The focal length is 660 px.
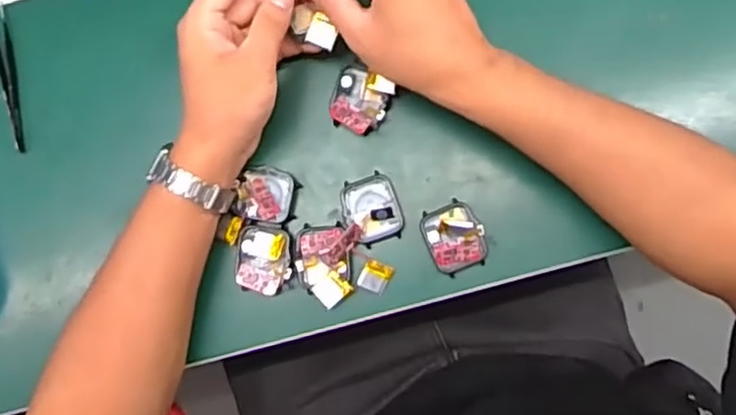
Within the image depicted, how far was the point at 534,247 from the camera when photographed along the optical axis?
1.492 feet

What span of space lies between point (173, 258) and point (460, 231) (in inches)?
7.42

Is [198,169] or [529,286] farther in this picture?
[529,286]

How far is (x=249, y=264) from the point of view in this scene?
0.46 m

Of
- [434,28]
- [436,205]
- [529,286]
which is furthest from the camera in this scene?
[529,286]

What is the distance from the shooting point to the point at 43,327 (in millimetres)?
481

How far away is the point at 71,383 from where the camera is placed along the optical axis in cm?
40.4

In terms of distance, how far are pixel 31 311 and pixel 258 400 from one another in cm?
26.0

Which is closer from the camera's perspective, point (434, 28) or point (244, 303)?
point (434, 28)

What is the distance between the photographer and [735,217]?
0.38 m

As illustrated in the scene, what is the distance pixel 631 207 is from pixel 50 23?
1.399ft

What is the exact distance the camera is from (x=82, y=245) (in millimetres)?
478

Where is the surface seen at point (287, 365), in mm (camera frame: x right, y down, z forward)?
(-81, 160, 672)

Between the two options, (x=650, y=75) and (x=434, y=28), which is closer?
(x=434, y=28)

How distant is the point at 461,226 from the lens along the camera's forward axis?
1.458 feet

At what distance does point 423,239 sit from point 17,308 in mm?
300

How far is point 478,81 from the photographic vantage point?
1.300ft

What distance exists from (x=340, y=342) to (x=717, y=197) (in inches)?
15.41

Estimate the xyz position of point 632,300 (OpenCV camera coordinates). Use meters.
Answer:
(0.450, 0.158, 1.128)

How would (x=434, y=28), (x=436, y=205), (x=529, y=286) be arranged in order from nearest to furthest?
(x=434, y=28) < (x=436, y=205) < (x=529, y=286)

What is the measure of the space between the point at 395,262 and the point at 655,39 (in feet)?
0.86

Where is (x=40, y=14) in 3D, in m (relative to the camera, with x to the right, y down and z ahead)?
(-0.241, -0.143, 0.490)

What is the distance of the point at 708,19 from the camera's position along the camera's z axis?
49.6 cm
